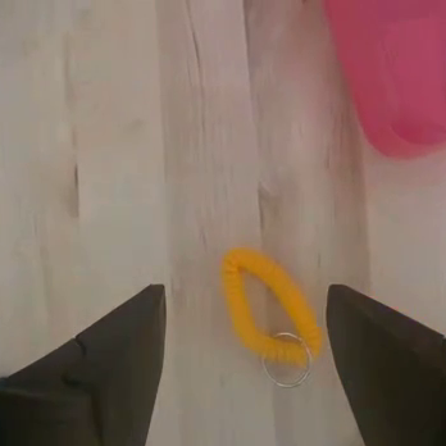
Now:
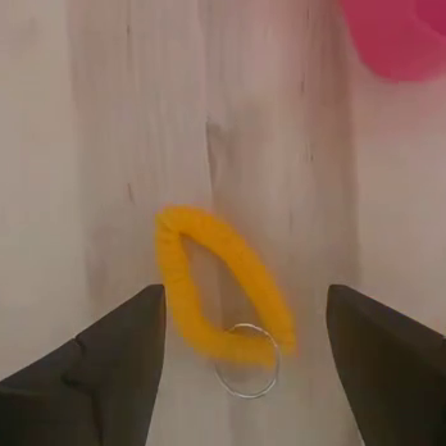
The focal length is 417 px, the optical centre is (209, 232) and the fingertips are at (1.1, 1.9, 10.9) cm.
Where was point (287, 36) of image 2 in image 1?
[316, 128]
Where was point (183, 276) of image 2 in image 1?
[240, 297]
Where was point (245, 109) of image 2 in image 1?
[286, 180]
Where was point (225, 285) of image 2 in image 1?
[270, 304]
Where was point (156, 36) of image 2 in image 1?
[223, 129]
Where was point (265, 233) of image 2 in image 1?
[300, 268]
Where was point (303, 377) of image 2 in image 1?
[328, 373]
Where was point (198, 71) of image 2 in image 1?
[252, 153]
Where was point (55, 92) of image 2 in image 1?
[152, 168]
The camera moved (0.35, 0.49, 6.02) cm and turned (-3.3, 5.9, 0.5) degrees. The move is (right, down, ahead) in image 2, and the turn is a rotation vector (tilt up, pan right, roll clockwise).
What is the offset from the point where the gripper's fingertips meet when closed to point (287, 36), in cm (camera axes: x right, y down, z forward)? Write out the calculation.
Match in image 1: (316, 128)
Lens distortion: small
Corrected for the turn = (316, 128) rotated by (3.3, -5.9, -0.5) degrees = (272, 104)
Shift in y = 104 − 36 = 68 px
Pixels from centre = 104 − 232 = -128 px
Depth = (focal length × move down − pixels from centre × move ahead) / shift = (417 × 0.49 − (-128) × 6.02) / 68 = (204.33 − (-770.56)) / 68 = 974.89 / 68 = 14.3 cm
Right of the camera = (x − centre x) × depth / focal length = (287 − 209) × 14.3 / 417 = 2.7 cm
Down from the camera = (y − centre y) × depth / focal length = (36 − 232) × 14.3 / 417 = -6.7 cm
From the fingertips = (right, down, depth) − fingertips = (2.7, -6.7, 14.3) − (1.1, 1.9, 10.9) = (1.6, -8.6, 3.4) cm
Between the fingers? no
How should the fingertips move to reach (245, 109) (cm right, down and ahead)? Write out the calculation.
Match in image 1: (286, 180)
Lens distortion: small
Corrected for the turn = (286, 180) rotated by (3.3, -5.9, -0.5) degrees = (242, 156)
Shift in y = 156 − 109 = 47 px
Pixels from centre = 156 − 232 = -76 px
Depth = (focal length × move down − pixels from centre × move ahead) / shift = (417 × 0.49 − (-76) × 6.02) / 47 = (204.33 − (-457.52)) / 47 = 661.85 / 47 = 14.1 cm
Right of the camera = (x − centre x) × depth / focal length = (245 − 209) × 14.1 / 417 = 1.2 cm
Down from the camera = (y − centre y) × depth / focal length = (109 − 232) × 14.1 / 417 = -4.2 cm
From the fingertips = (right, down, depth) − fingertips = (1.2, -4.2, 14.1) − (1.1, 1.9, 10.9) = (0.1, -6.1, 3.2) cm
Between the fingers? no
